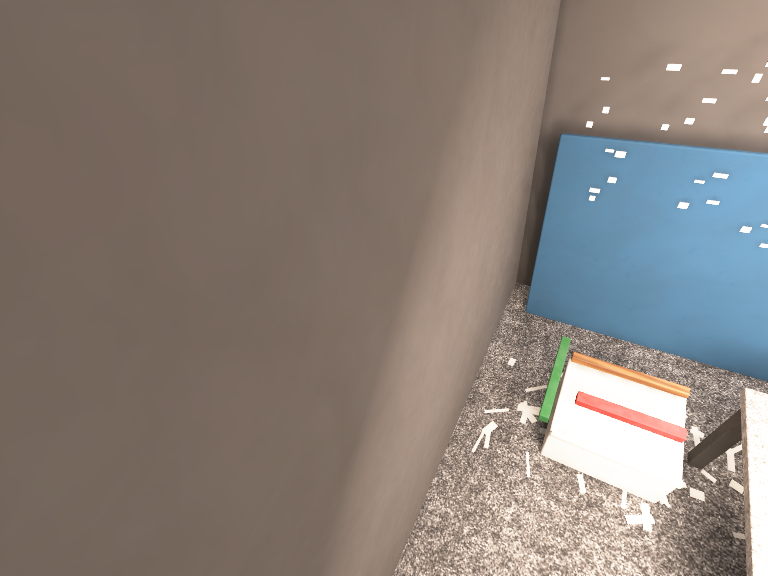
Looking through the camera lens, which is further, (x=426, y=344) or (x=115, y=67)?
(x=426, y=344)

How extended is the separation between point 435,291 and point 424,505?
1.57 m

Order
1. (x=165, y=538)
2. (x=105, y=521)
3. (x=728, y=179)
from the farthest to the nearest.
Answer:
1. (x=728, y=179)
2. (x=165, y=538)
3. (x=105, y=521)

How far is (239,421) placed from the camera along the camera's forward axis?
63.9cm

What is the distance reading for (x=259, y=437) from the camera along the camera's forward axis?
2.295ft

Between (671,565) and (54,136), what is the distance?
111.76 inches

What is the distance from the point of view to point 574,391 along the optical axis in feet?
7.48

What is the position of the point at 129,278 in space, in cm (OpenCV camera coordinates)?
(-27.3, -1.0, 41.7)

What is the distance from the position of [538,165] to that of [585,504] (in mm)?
2059

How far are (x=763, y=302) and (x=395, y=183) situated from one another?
8.072ft

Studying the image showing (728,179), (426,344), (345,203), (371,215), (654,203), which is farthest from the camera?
(654,203)

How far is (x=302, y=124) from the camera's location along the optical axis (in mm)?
582

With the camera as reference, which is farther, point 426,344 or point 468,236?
point 468,236

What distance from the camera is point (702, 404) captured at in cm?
247.6

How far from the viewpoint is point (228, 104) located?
46.4 cm

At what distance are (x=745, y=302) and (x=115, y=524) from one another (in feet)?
9.70

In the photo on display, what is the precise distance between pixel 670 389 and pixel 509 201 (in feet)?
4.49

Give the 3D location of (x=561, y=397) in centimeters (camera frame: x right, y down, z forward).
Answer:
(103.5, 63.8, 226.6)

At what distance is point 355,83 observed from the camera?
66.7 cm

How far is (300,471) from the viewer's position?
0.87 metres

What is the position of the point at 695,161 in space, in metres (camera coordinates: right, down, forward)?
(1.481, -0.602, 1.848)

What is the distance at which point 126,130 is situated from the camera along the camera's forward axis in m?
0.38

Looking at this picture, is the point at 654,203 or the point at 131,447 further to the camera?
the point at 654,203
